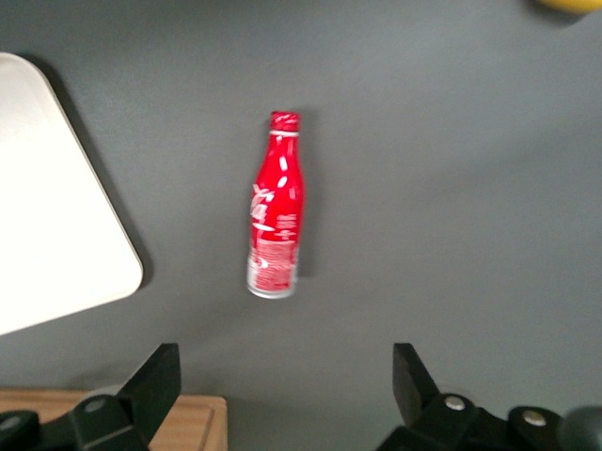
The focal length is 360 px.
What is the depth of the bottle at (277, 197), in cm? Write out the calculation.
True size ≈ 18.1 cm
Edges: (269, 298), (284, 112)
Size in pixels = √((284 − 269)² + (298 − 112)²) = 187 px
Distance from the camera = focal length × true size ÷ size in pixels = 360 × 18.1 ÷ 187 = 34.8 cm
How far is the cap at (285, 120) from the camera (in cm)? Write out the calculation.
True size ≈ 2.5 cm
Edges: (270, 119), (299, 122)
Size in pixels = √((299 − 270)² + (122 − 119)²) = 29 px
Distance from the camera = focal length × true size ÷ size in pixels = 360 × 2.5 ÷ 29 = 31.0 cm
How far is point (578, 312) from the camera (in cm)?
43.1
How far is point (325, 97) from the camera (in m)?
0.350
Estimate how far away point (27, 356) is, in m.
0.426
